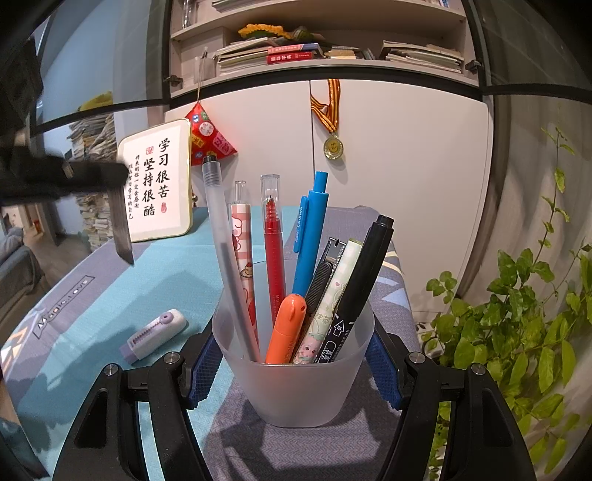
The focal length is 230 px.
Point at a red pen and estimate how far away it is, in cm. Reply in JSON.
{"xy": [270, 182], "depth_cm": 11.3}
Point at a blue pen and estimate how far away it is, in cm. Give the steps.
Position in the image: (313, 206)
Endpoints: (296, 230), (320, 235)
Apparent span = √((320 − 296)² + (235 − 230)²) = 25 px
True span ≈ 1.2 cm
Distance from the camera = focal length × true span / apparent span = 230 × 1.2 / 25 = 11.0 cm
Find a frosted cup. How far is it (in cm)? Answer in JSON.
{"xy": [288, 394], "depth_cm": 8.4}
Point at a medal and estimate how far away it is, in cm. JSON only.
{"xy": [328, 112], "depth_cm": 50.8}
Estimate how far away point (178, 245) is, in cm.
35.6
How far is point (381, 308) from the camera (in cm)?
21.3
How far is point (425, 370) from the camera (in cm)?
6.4
